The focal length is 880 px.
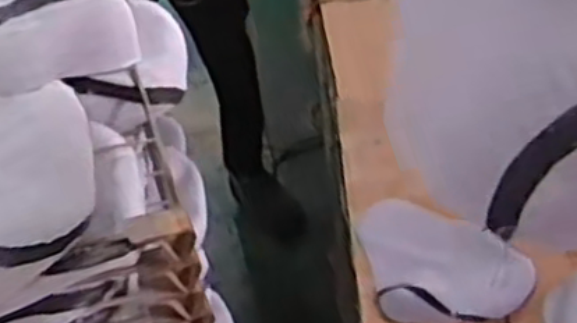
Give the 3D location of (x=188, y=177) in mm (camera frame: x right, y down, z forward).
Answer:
(-90, 15, 795)

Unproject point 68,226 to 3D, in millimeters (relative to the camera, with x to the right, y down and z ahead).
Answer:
(-132, 39, 531)

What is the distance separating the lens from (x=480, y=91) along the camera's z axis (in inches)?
11.16

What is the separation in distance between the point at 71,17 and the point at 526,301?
0.781 metres

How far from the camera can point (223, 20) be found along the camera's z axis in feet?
6.496

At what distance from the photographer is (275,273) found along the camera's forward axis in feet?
7.271

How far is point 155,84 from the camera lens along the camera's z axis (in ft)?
2.411

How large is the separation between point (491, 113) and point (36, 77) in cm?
39.6

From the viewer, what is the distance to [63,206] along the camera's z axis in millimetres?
535

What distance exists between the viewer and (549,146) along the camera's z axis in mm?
268

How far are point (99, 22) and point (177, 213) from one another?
0.489ft

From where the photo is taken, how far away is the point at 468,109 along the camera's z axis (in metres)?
0.289

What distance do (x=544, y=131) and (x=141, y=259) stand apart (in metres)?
0.363

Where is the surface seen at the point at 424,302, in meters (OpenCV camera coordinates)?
(0.181, 0.189, 1.172)

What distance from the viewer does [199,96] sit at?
93.75 inches

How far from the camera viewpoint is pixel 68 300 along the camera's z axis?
0.570m
